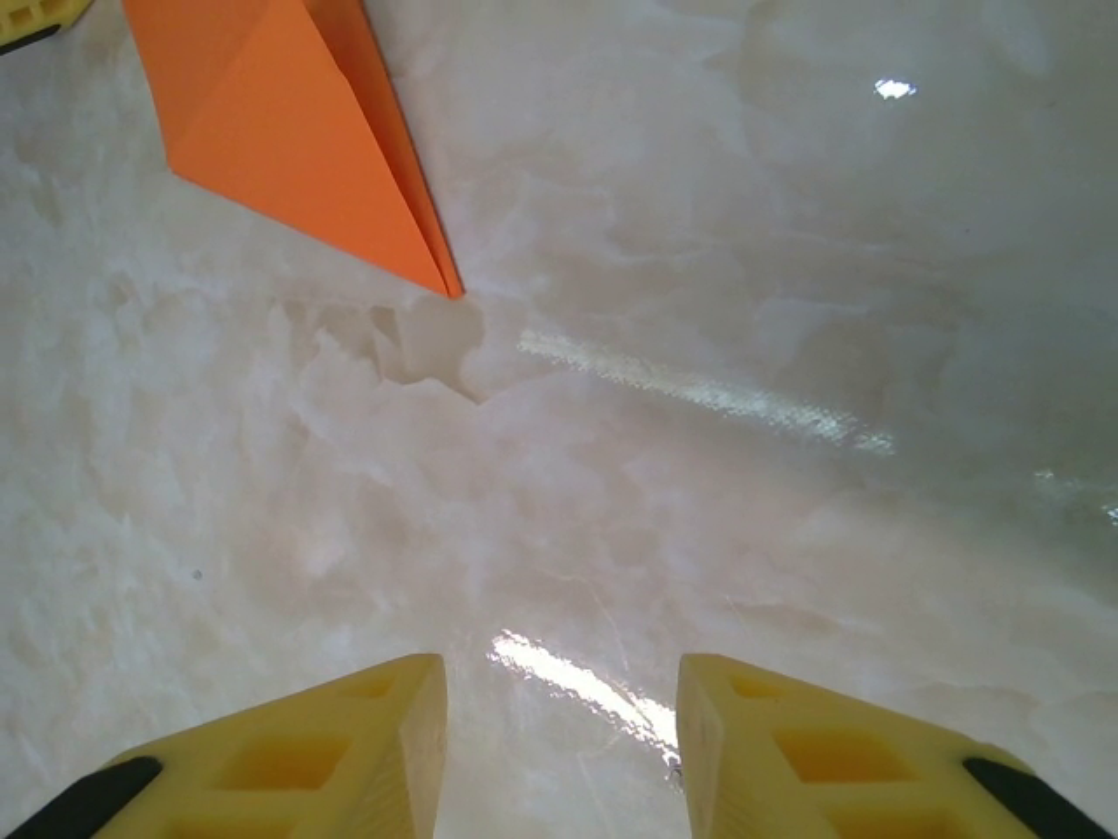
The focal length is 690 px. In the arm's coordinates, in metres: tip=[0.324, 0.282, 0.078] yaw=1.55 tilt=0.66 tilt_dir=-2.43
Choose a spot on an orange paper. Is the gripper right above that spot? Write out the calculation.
Orange paper: at (282, 117)
Going straight down, the gripper lands at: (702, 591)
Gap right in the image ≈ -0.124 m
Gap up in the image ≈ 0.130 m
Image right, in the arm's axes = (cos(yaw), sin(yaw)) = (cos(1.55), sin(1.55)) = (0.021, 1.000)
Image up, in the arm's axes = (-sin(yaw), cos(yaw)) = (-1.000, 0.021)
Move = gap right × image right + gap up × image up = -0.124 × (0.021, 1.000) + 0.130 × (-1.000, 0.021) = (-0.133, -0.121) m
Target = tip + move = (0.324, 0.282) + (-0.133, -0.121) = (0.191, 0.161) m
Distance to move = √((-0.133)² + (-0.121)²) = 0.180 m
Lined up (within 0.02 m)? 0.180 ≥ 0.02, so no
